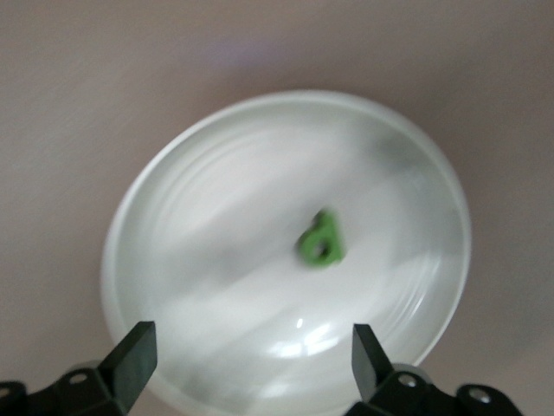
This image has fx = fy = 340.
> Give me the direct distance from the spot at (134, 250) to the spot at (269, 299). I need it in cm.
8.4 cm
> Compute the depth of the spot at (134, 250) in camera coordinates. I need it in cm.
17.4 cm
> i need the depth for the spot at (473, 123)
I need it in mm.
193 mm
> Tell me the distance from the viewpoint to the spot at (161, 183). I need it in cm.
16.5 cm
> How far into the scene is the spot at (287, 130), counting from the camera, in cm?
16.9 cm
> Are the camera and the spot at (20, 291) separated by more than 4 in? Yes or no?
yes
